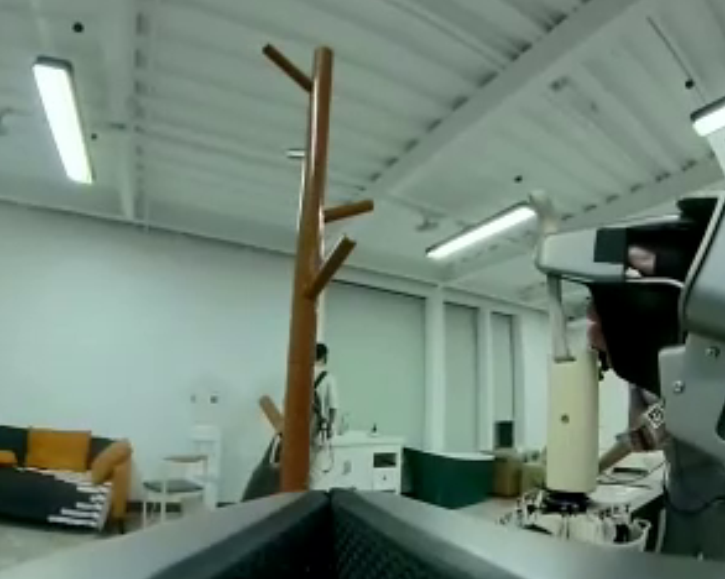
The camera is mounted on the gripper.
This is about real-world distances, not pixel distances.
The distance of pixel column 394, row 21 from pixel column 592, row 238 is about 9 ft.
Of pixel column 394, row 21 and pixel column 35, row 315, the one nearer the lens is pixel column 394, row 21.
The range from the camera to pixel column 520, row 278 is 21 ft.
From pixel column 35, row 315 to pixel column 478, row 501 it is 22 ft.
